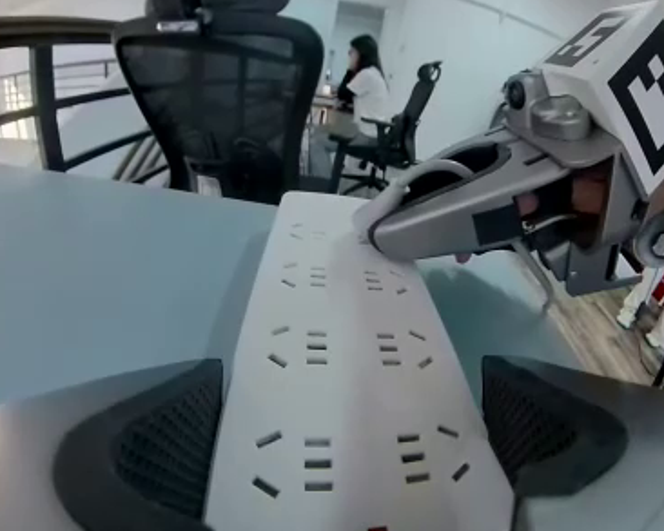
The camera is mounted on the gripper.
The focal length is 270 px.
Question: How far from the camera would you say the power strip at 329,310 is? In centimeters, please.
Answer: In camera coordinates, the power strip at 329,310 has a depth of 11.7 cm.

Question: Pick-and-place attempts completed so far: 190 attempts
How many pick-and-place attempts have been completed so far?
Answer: So far, 190 attempts have been completed.

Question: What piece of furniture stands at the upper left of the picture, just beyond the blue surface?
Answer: It is a black office chair with a mesh back.

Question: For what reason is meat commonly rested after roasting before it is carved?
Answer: Resting helps the meat retain its juices when it is carved.

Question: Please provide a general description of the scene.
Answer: A gripper's jaws frame a long white strip of electrical sockets on a pale blue surface, while a second grey device with black and white markers reaches in from the right. Behind the surface are black office chairs and a person in a light top in a bright room.

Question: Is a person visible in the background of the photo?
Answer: Yes, there is.

